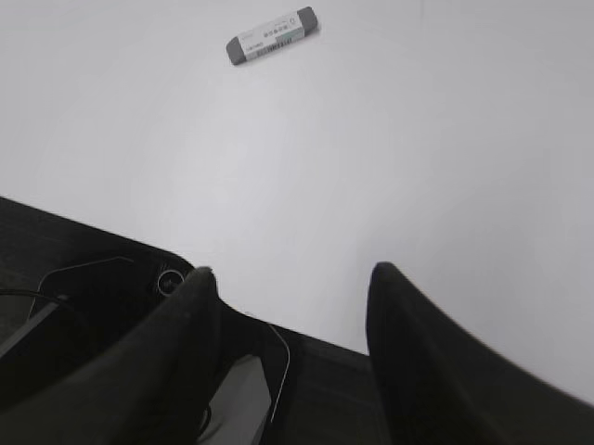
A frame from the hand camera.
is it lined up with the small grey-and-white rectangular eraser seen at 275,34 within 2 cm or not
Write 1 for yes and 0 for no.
0

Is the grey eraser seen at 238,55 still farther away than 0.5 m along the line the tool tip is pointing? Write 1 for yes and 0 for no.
0

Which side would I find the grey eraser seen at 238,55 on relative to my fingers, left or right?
left

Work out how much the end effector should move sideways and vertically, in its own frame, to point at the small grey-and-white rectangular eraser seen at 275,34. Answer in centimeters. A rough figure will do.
left by 1 and up by 5

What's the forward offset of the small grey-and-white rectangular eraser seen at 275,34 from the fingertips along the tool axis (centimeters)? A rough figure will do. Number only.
22

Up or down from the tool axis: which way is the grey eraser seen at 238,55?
up

